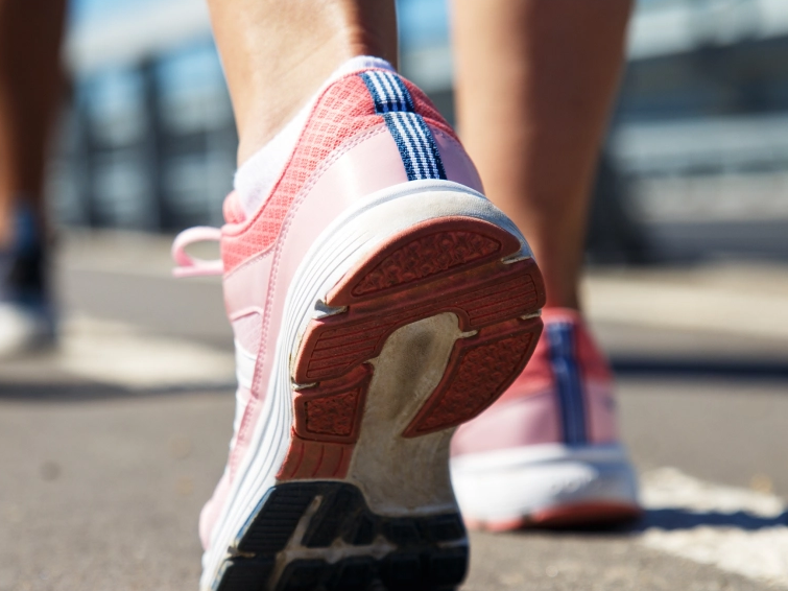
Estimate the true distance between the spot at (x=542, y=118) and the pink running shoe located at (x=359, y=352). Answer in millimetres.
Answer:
265 mm
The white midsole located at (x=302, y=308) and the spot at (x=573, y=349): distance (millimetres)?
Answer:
251 mm
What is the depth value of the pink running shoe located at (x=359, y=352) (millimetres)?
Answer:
718 mm
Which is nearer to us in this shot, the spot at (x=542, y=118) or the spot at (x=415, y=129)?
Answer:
the spot at (x=415, y=129)
